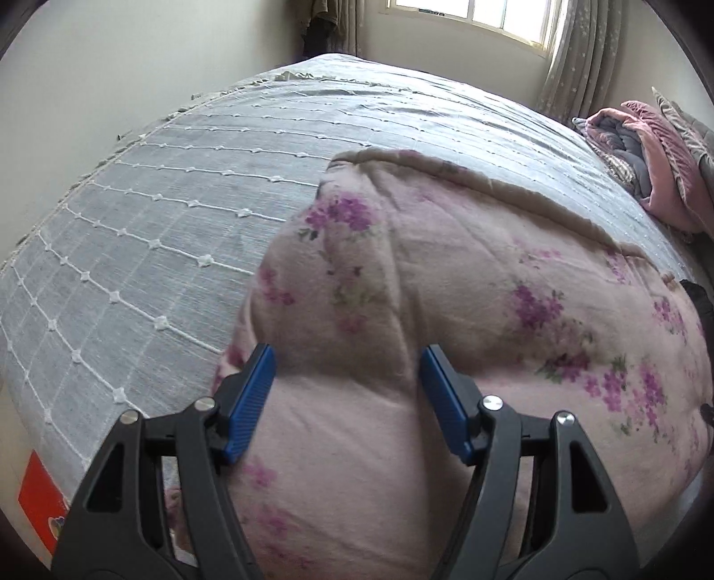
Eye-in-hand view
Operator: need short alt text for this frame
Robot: Robot gripper facing a pink floral fabric item on a bed.
Operator: Which one is less deep in the scene, the surface at (147,305) or the surface at (238,232)?
Robot: the surface at (147,305)
Operator: What depth does the camera see the surface at (427,317) at?
Robot: around 127 millimetres
Operator: camera to the bed at (178,214) distance pls
Robot: around 265 millimetres
Operator: How much distance separates the camera from the pink flowered garment at (446,312)?
Robot: around 128 millimetres
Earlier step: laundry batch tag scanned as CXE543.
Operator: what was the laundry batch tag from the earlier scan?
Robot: CXE543
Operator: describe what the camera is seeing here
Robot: A two-fingered gripper with blue pads is in front of a pink floral cloth item on a bed with a light gray, white-lined cover, with a window and curtains behind.
